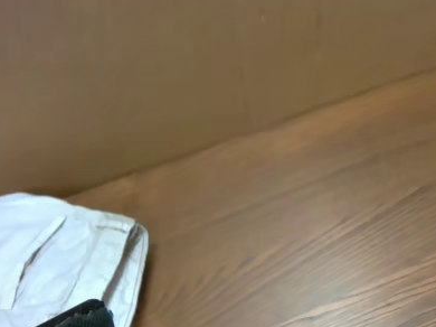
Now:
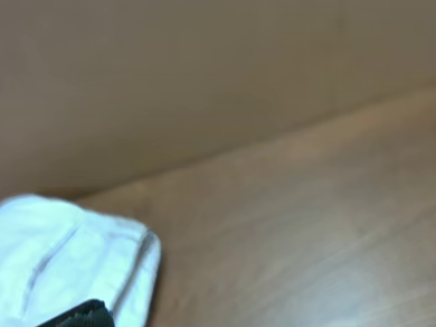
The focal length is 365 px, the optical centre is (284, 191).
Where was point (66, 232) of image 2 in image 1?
[54, 225]
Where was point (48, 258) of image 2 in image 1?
[37, 250]
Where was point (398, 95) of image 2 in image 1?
[377, 88]
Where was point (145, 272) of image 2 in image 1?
[134, 264]
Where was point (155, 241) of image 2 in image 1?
[144, 233]
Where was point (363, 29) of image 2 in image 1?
[340, 23]
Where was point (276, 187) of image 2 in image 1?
[261, 179]
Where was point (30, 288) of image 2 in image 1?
[20, 280]
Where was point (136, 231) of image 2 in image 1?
[125, 223]
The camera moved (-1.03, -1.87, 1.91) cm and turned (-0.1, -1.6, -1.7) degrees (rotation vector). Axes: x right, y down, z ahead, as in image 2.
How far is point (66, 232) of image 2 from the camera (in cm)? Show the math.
Match in image 1: (54, 225)
Lens distortion: small
With the camera's turn undone = (54, 225) rotated by (0.1, 1.6, 1.7) degrees = (67, 217)
Disparity in y = 217 - 232 = -15 px
Pixels from centre = 217 - 191 = 26 px
Depth = (focal length * move down - pixels from centre * move ahead) / disparity = (365 * (-1.87) - 26 * 1.91) / (-15) = (-682.55 - 49.66) / (-15) = -732.21 / (-15) = 48.8 cm
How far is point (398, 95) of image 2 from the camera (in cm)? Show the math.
Match in image 1: (377, 88)
Lens distortion: small
With the camera's turn undone = (377, 88) rotated by (0.1, 1.6, 1.7) degrees = (391, 89)
Disparity in x = 391 - 398 = -7 px, too small to triangulate
Depth by eye: about 78.0 cm
